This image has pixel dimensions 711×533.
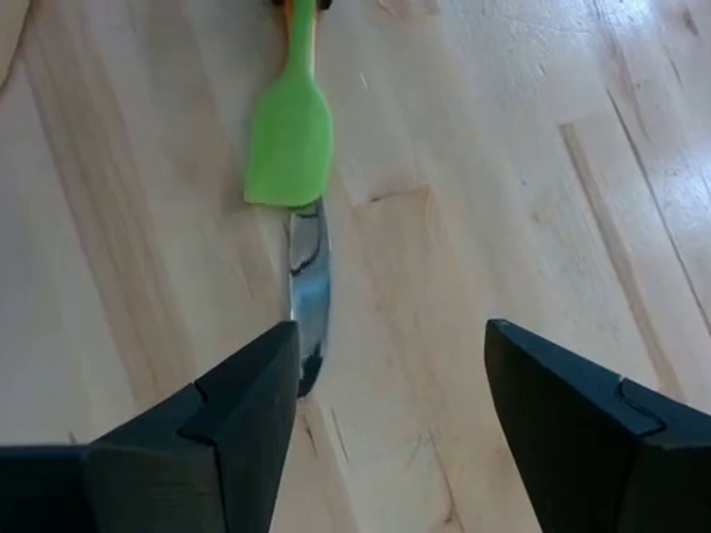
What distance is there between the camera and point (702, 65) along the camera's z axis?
11.96 inches

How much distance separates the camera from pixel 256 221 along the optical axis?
0.23 meters

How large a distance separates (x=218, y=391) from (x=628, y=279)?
257mm

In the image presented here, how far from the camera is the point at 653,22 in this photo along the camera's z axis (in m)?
0.30

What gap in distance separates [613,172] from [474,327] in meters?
0.13

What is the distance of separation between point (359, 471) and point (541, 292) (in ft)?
0.42

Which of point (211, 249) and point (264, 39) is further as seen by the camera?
point (264, 39)

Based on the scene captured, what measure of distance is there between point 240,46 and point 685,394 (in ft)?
0.97

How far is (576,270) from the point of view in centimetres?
25.7

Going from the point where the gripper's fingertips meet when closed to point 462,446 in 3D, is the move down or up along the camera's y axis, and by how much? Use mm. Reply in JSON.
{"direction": "down", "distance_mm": 67}

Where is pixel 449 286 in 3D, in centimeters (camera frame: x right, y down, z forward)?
(4.7, 1.0, 24.0)

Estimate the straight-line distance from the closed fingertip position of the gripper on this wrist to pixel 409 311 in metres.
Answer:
0.12

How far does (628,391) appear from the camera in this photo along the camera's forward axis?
2.84 inches

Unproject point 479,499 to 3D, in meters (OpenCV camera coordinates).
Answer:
(0.058, 0.109, 0.224)

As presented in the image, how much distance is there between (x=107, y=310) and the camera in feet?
0.67

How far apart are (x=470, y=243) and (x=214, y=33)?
0.17m

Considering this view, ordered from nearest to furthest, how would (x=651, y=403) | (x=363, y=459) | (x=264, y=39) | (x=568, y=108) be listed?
(x=651, y=403), (x=363, y=459), (x=264, y=39), (x=568, y=108)

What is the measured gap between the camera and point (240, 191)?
0.741 ft

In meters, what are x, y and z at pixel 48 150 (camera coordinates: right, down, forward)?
(-0.135, -0.051, 0.211)

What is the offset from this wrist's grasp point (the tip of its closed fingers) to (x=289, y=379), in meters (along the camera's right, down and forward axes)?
(-0.024, 0.004, -0.016)

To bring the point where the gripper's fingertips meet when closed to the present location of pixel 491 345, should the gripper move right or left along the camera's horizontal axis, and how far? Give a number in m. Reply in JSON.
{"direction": "right", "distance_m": 0.018}

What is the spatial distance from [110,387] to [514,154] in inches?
8.93

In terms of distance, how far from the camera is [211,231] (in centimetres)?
22.0

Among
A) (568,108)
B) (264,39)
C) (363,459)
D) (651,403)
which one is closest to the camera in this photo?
(651,403)

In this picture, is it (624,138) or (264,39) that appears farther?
(624,138)

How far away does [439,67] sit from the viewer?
0.857 ft

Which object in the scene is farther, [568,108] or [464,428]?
[568,108]
